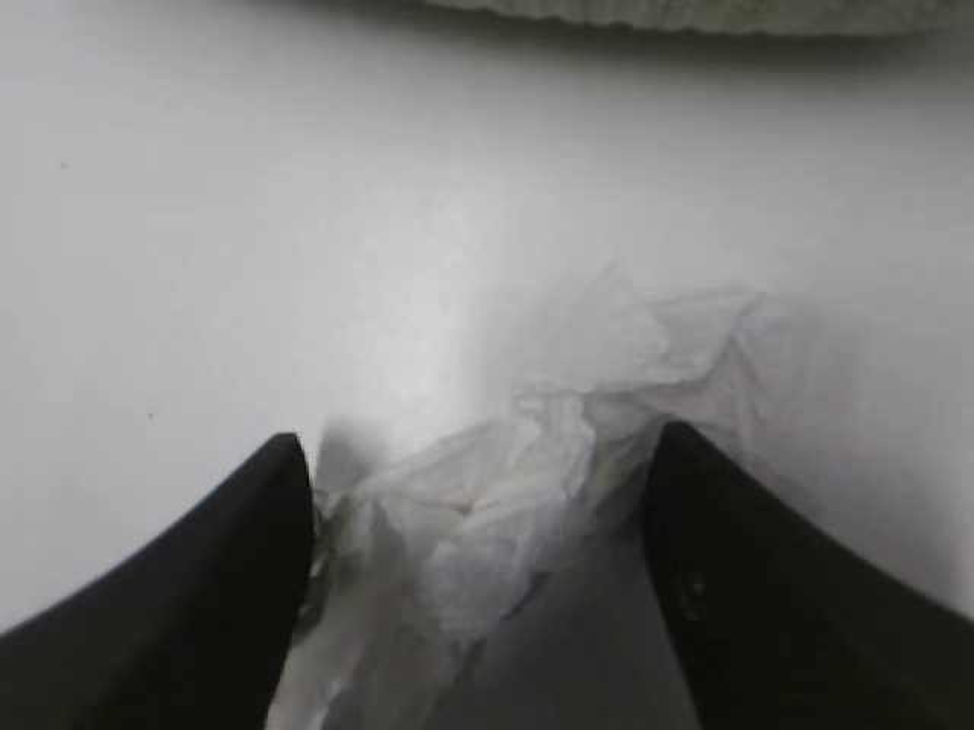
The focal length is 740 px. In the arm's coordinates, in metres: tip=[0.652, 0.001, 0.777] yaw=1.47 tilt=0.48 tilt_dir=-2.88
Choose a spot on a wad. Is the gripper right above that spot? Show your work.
Wad: at (518, 488)
Where the gripper would land: (483, 494)
Error right in the image ≈ 0.007 m
Error up in the image ≈ 0.002 m
Image right, in the arm's axes = (cos(yaw), sin(yaw)) = (cos(1.47), sin(1.47)) = (0.101, 0.995)
Image up, in the arm's axes = (-sin(yaw), cos(yaw)) = (-0.995, 0.101)
Move = error right · image right + error up · image up = 0.007 · (0.101, 0.995) + 0.002 · (-0.995, 0.101) = (-0.001, 0.007) m
Goal = tip + move = (0.652, 0.001) + (-0.001, 0.007) = (0.651, 0.008) m
Length of the move = √((-0.001)² + 0.007²) = 0.007 m
Lined up (within 0.02 m)? 0.007 < 0.02, so yes
